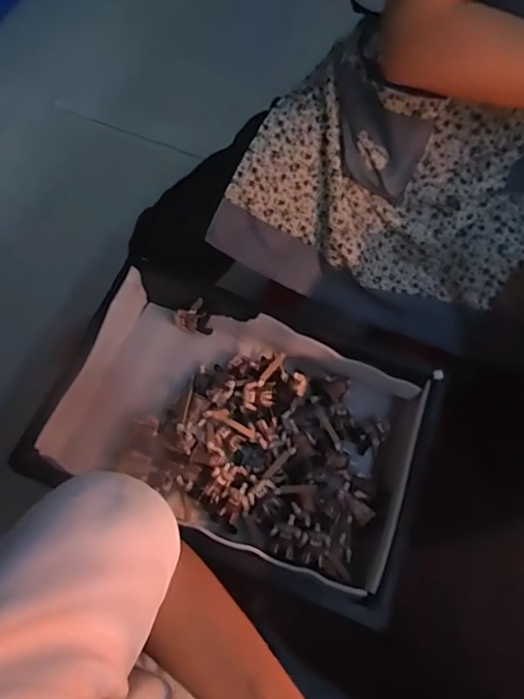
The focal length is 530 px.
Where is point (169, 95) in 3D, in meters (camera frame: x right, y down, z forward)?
(-0.393, -1.077, 2.219)

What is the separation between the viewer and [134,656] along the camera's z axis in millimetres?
277

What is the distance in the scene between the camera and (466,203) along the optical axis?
0.703 meters

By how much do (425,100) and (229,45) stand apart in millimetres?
1895

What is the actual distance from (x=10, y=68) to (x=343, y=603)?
2.054 meters

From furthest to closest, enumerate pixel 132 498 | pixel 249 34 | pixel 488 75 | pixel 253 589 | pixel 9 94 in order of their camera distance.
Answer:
pixel 249 34 → pixel 9 94 → pixel 253 589 → pixel 488 75 → pixel 132 498

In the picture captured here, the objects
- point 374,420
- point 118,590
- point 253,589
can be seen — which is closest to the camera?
point 118,590

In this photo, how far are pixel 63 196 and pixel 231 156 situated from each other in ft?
2.723

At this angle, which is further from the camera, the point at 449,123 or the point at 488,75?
the point at 449,123

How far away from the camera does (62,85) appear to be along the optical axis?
6.529 feet

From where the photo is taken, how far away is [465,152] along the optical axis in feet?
2.182

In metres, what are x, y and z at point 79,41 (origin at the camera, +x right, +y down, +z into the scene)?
(-0.695, -1.169, 1.966)

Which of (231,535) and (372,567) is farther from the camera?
(231,535)

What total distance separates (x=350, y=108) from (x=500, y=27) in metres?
0.238

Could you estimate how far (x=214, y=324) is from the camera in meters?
0.762

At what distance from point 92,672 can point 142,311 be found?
616 mm

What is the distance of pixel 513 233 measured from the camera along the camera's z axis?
701 millimetres

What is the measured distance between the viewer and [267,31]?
2.233 meters

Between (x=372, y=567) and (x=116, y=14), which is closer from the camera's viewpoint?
(x=372, y=567)

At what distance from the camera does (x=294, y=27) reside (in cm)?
224.2

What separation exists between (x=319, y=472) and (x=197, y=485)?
0.505 ft

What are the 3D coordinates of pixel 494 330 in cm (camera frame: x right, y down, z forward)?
(31.5, -2.6, 73.5)

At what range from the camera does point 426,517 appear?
0.771 m
